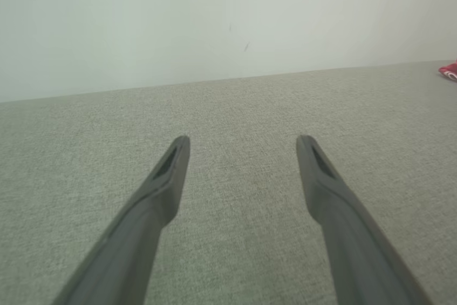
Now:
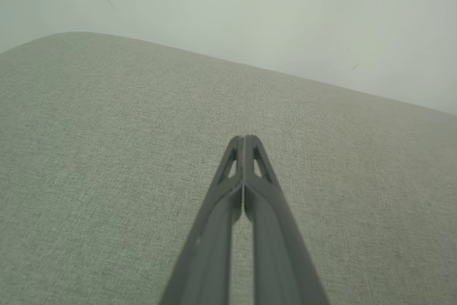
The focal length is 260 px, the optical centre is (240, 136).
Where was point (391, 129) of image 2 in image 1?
[304, 124]
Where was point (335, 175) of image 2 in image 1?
[228, 283]
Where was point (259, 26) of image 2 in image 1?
[103, 33]
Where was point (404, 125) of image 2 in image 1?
[319, 108]
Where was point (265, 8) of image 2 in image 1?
[100, 8]
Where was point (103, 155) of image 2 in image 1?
out of view
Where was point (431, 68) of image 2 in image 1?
[325, 21]
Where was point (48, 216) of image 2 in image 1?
out of view
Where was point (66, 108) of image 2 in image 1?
out of view
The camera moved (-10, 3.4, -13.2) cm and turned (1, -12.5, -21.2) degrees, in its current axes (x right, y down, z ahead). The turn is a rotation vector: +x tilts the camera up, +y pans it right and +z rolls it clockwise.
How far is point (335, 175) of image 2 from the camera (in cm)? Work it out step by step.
In image 1: (228, 283)
Lens distortion: small
Corrected for the turn = (228, 283) rotated by (-1, 12.5, 21.2) degrees = (230, 284)
Parallax in y = 284 − 175 = 109 px
Pixels from centre = 284 − 136 = 148 px
Depth = (focal length × move down − pixels from centre × move ahead) / parallax = (260 × 3.4 − 148 × (-13.2)) / 109 = (884 − (-1953.6)) / 109 = 2837.6 / 109 = 26.0 cm
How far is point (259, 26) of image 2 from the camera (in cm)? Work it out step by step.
In image 1: (103, 33)
Lens distortion: small
Corrected for the turn = (103, 33) rotated by (-1, 12.5, 21.2) degrees = (209, 16)
Parallax in x = 209 − 259 = -50 px
Pixels from centre = 209 − 240 = -31 px
Depth = (focal length × move right − pixels from centre × move ahead) / parallax = (260 × (-10) − (-31) × (-13.2)) / (-50) = (-2600 − 409.2) / (-50) = -3009.2 / (-50) = 60.2 cm
